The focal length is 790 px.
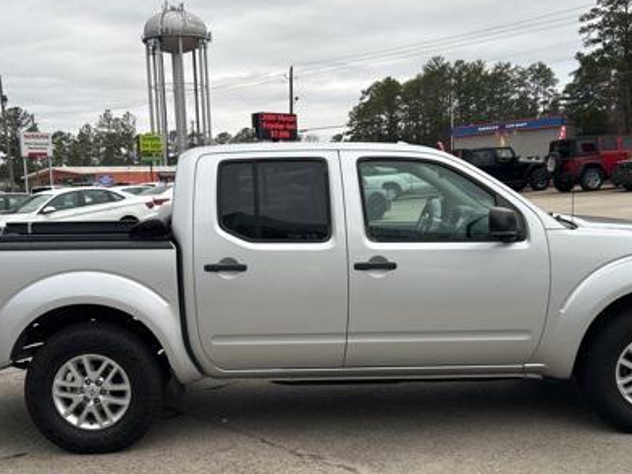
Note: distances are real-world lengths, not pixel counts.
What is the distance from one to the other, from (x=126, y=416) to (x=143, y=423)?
0.11 m

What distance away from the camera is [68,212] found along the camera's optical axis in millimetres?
16144

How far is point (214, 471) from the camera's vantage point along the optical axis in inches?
175

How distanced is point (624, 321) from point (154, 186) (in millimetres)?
16815

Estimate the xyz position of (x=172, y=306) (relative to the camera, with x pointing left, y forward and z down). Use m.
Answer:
(0.86, 4.69, 0.42)

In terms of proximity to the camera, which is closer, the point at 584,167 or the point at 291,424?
the point at 291,424

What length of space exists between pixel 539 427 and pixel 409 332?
44.6 inches

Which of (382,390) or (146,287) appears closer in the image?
(146,287)

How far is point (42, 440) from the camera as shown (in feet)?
16.8

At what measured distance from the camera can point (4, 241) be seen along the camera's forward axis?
4.73 m

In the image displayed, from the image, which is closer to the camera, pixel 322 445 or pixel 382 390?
pixel 322 445

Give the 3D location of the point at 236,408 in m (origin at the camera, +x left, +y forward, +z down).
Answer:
(0.58, 5.70, 1.25)

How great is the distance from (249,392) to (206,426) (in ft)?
2.83

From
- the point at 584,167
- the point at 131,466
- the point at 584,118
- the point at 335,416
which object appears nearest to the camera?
the point at 131,466

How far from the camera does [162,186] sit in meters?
19.6

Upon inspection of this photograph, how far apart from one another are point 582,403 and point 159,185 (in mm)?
15991

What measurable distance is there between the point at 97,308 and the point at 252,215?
110 centimetres

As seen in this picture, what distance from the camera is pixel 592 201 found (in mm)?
24818

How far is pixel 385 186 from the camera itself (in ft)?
16.0

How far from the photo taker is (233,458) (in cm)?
464

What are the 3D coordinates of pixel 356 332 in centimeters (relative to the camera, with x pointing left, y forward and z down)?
(-24, 472, 58)

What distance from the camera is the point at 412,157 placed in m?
4.94

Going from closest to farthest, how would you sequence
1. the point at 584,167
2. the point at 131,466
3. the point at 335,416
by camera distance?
the point at 131,466
the point at 335,416
the point at 584,167
